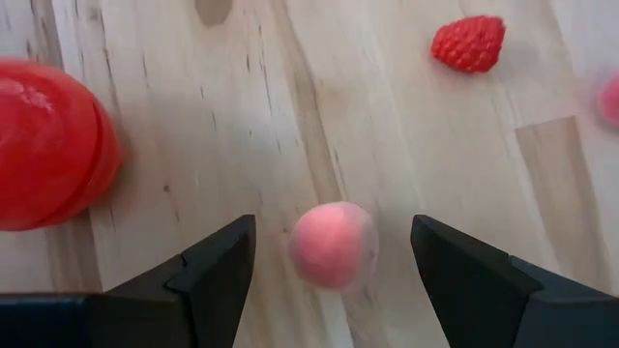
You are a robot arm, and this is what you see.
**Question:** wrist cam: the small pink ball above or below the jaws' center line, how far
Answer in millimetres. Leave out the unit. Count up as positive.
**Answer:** -2

